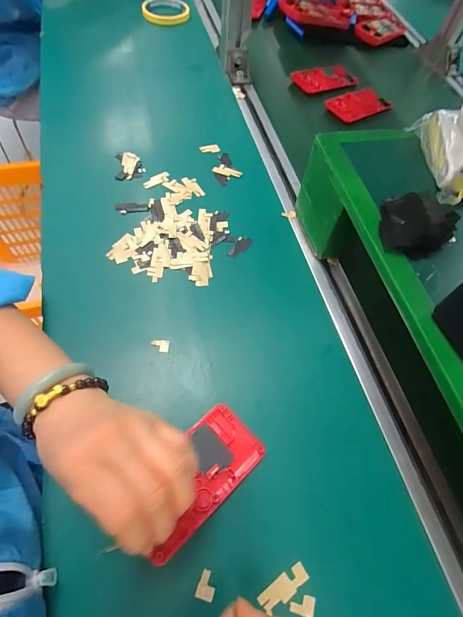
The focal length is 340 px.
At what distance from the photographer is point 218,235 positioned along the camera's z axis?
42.2 centimetres

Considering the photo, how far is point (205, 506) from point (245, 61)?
65.2cm

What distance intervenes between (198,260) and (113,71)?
0.592 m

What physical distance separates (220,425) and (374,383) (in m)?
0.166

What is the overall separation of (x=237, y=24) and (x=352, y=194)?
0.408m

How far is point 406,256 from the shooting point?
0.284 m

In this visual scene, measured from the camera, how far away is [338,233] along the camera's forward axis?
15.79 inches

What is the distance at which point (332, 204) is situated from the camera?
0.351m

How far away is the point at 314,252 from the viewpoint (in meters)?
0.412

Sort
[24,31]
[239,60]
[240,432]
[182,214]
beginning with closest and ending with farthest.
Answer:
[240,432], [182,214], [239,60], [24,31]

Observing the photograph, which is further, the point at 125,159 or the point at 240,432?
the point at 125,159

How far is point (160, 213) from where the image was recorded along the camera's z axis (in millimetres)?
431

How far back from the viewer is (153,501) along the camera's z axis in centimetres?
18.2

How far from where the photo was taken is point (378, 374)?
0.345 meters

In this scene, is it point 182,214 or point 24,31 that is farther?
point 24,31

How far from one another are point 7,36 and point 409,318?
110.3 cm

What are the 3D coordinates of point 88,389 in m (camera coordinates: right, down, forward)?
(-0.106, 0.062, 0.252)

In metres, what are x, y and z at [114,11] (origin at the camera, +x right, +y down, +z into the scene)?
(-0.227, -0.583, 0.693)

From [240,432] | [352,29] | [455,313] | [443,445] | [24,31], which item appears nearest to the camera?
[455,313]

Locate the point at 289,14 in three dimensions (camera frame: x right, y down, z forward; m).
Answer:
(0.116, -0.576, 0.678)

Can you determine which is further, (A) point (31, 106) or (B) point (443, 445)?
(A) point (31, 106)

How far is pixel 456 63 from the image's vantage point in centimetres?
67.1

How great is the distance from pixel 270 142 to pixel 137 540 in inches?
20.62
